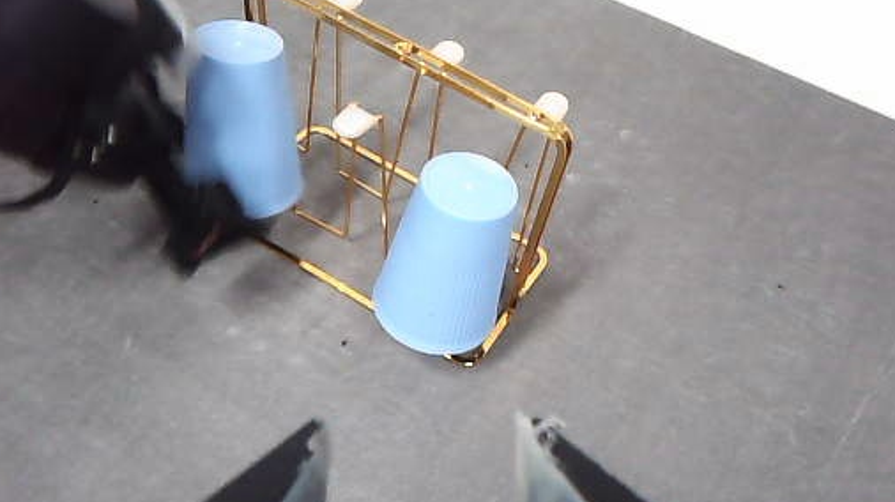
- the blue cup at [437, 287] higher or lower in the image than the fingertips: higher
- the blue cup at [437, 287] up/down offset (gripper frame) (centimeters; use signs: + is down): 9.5
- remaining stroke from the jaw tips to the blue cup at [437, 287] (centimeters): 31.2
